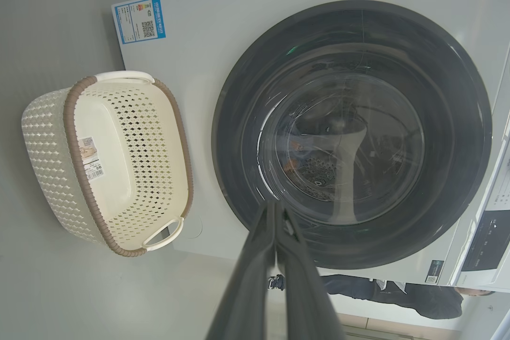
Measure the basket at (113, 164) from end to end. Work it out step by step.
Actual size: about 25.9 cm
Edges: (86, 77), (141, 254)
Size in pixels = sqrt((141 - 86)^2 + (254 - 77)^2) = 185 px
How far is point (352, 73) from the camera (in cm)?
35.8
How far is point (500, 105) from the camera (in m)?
0.29
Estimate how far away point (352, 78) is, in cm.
36.3
